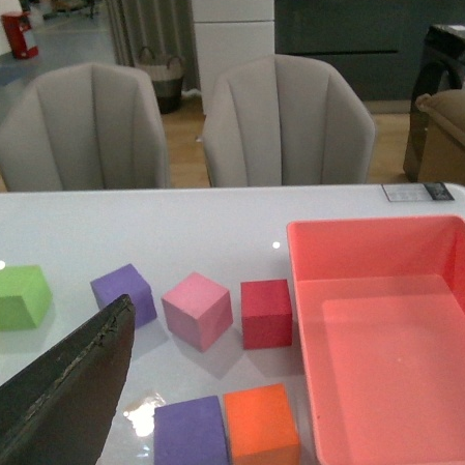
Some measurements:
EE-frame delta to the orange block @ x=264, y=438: Left by 14 mm, then down by 269 mm, then forward by 136 mm.
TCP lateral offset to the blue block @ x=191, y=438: Left by 79 mm.
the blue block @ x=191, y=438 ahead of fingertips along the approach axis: 141 mm.
